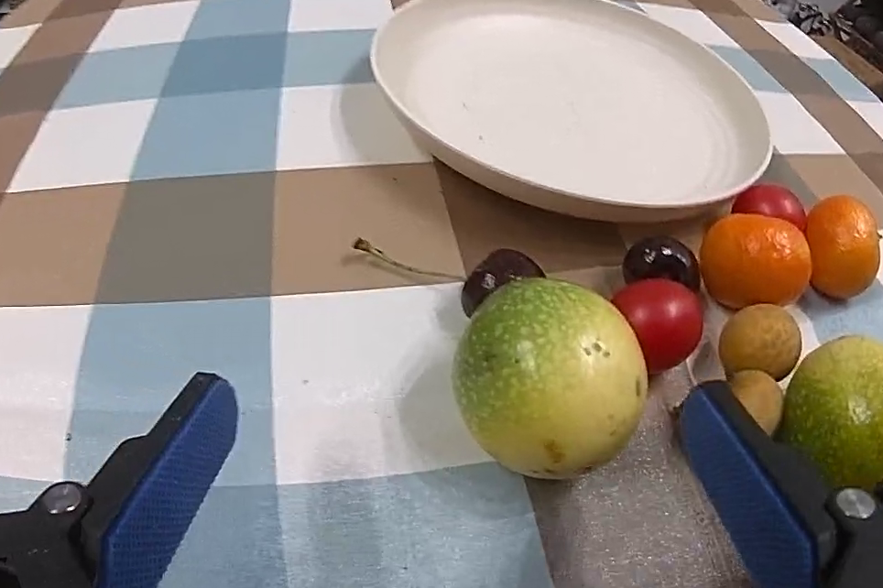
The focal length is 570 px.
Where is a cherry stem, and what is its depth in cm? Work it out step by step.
Location: (367, 247)
Endpoints: (352, 244), (447, 281)
Size in pixels = sqrt((447 - 352)**2 + (281 - 244)**2) = 102 px
Actual size ~ 4.0 cm
Depth = focal length * actual size / size in pixels = 570 * 4.0 / 102 = 22.4 cm
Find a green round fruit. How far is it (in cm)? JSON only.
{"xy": [876, 430], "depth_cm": 10.7}
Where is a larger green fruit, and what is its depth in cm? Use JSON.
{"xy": [550, 380], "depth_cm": 13.8}
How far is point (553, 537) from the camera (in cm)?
15.0
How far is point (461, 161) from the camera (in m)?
0.23
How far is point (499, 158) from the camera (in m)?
0.27
